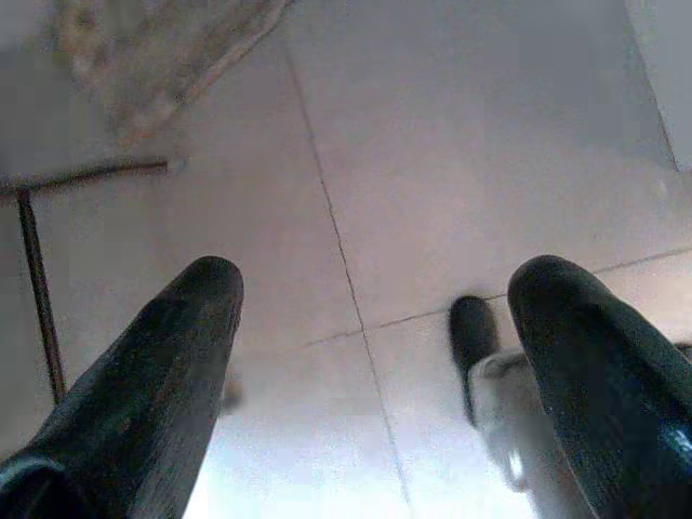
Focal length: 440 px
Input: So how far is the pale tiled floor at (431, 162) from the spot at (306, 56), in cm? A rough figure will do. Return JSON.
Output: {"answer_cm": 25}
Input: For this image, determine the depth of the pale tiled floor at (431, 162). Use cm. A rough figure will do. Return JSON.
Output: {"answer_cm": 63}
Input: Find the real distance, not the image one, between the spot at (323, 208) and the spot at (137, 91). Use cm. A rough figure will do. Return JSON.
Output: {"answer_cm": 37}
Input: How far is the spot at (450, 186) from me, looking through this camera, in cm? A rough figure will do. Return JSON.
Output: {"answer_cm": 62}
